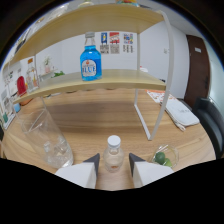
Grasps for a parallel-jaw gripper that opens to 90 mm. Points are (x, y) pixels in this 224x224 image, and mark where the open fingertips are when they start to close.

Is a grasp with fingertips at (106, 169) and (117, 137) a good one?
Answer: Yes

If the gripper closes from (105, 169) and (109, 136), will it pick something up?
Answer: Yes

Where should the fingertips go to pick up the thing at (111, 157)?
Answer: [[100, 151], [125, 154]]

